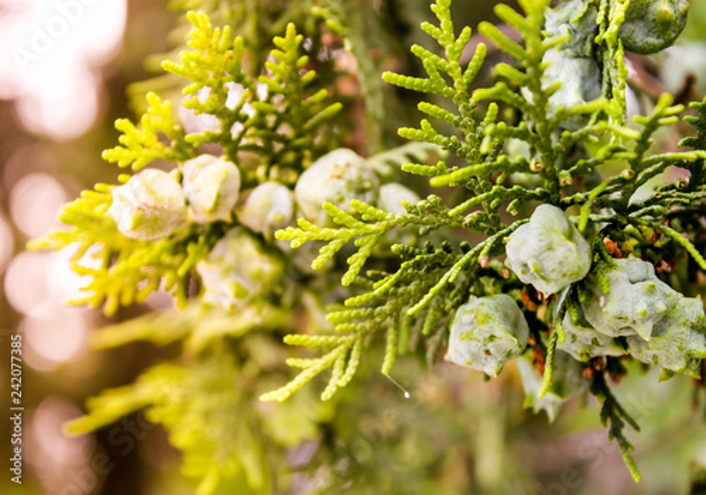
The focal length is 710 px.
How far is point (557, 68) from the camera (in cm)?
13.7
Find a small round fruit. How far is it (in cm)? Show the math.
Position in the image: (627, 299)
Endpoints: (582, 303), (678, 295)
Size in the image = sqrt((678 - 582)^2 + (303 - 295)^2) = 96 px
Real size ≈ 1.6 cm
Distance from the camera = focal length * real size / size in the image = 710 * 1.6 / 96 = 11.8 cm
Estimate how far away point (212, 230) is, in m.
0.156
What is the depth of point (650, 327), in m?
0.117
